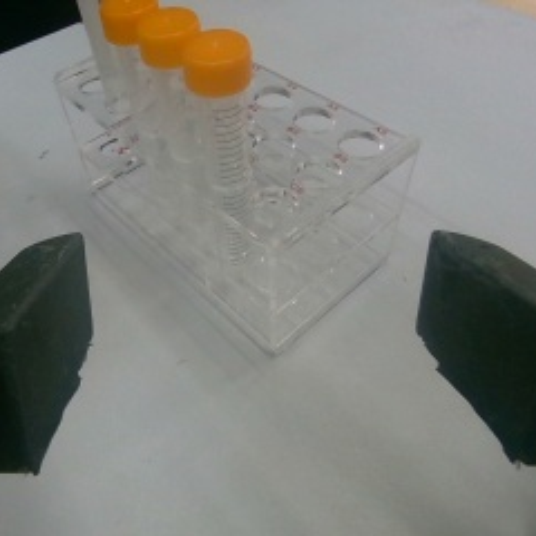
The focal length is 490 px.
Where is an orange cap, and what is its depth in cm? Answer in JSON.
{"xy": [166, 27], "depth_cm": 15.3}
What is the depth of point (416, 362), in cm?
20.7
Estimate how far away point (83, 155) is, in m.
0.27
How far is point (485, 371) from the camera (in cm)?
8.1
